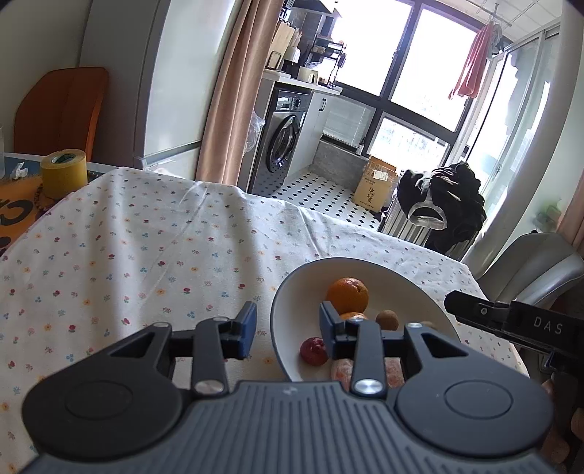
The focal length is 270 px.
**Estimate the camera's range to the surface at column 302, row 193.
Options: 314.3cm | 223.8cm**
223.8cm

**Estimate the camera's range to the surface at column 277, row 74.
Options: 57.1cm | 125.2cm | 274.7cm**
125.2cm

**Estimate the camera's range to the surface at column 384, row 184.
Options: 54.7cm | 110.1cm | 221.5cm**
221.5cm

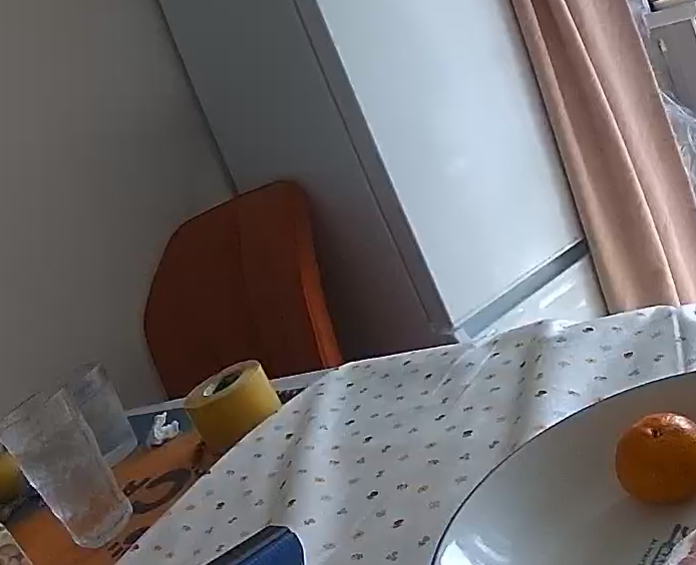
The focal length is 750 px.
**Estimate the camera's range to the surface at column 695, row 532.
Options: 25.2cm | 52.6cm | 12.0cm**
25.2cm

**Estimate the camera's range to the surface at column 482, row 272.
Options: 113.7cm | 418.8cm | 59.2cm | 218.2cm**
113.7cm

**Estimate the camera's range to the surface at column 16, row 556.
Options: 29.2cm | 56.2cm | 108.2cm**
56.2cm

